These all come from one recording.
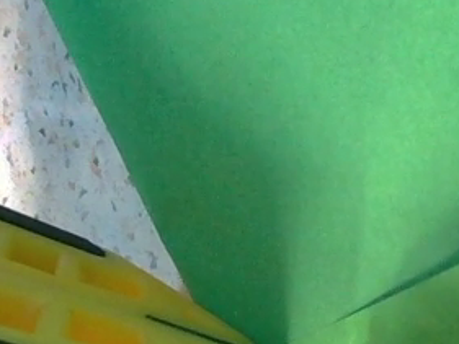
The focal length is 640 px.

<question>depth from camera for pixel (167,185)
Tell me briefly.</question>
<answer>Measured from the camera, pixel (167,185) is 12 centimeters away.</answer>
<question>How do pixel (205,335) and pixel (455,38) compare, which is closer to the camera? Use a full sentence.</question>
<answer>Measured from the camera, the closer of pixel (205,335) and pixel (455,38) is pixel (455,38).</answer>
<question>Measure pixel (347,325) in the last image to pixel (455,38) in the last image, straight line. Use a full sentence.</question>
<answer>Going straight from pixel (347,325) in the last image to pixel (455,38) in the last image covers 4 centimeters.</answer>
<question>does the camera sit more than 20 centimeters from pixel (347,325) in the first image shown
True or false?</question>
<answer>False</answer>
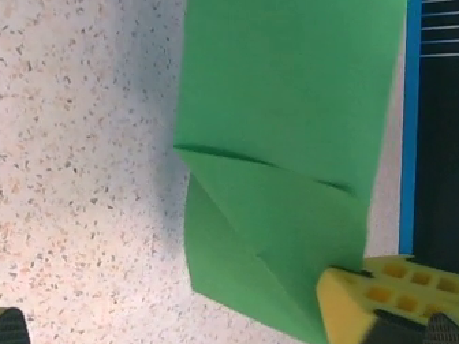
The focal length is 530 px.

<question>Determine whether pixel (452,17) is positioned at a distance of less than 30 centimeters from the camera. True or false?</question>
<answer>False</answer>
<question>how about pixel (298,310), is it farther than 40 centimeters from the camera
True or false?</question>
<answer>False</answer>
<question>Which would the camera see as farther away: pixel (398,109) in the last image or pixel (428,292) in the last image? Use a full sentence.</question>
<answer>Ranking pixel (398,109) in the last image and pixel (428,292) in the last image by depth, the farther comes out as pixel (398,109) in the last image.</answer>
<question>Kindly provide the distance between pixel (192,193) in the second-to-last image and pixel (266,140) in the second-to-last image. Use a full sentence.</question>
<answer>Measured point to point, pixel (192,193) in the second-to-last image and pixel (266,140) in the second-to-last image are 2 centimeters apart.</answer>
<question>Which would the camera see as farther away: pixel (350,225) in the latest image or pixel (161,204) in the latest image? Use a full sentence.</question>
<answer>Of the two, pixel (350,225) in the latest image and pixel (161,204) in the latest image, the farther is pixel (161,204) in the latest image.</answer>
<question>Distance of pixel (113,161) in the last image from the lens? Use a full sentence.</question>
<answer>From where the picture was taken, pixel (113,161) in the last image is about 29 centimeters away.</answer>
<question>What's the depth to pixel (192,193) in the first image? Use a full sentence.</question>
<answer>Relative to the camera, pixel (192,193) in the first image sits at a depth of 11 centimeters.</answer>
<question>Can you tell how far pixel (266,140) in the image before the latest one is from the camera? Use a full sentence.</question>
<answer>By my estimate, pixel (266,140) in the image before the latest one is 10 centimeters from the camera.</answer>
